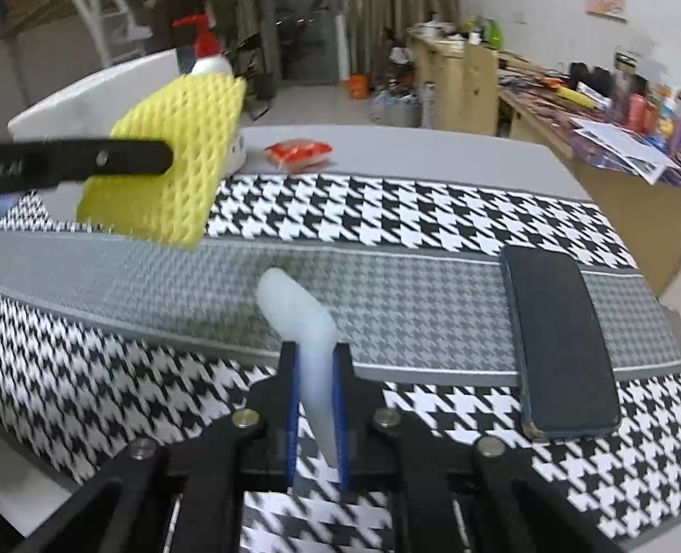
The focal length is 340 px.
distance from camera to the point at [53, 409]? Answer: Approx. 16.4 cm
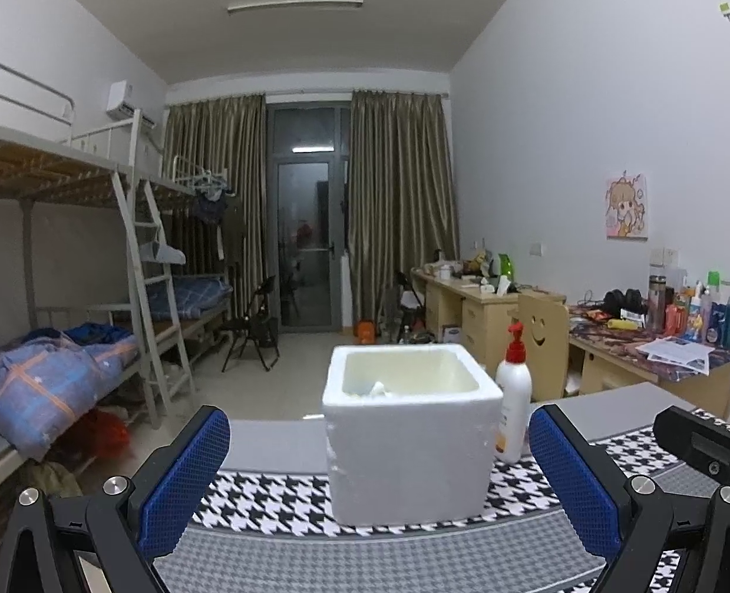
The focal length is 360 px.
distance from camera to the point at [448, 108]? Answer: Approx. 382.3 cm
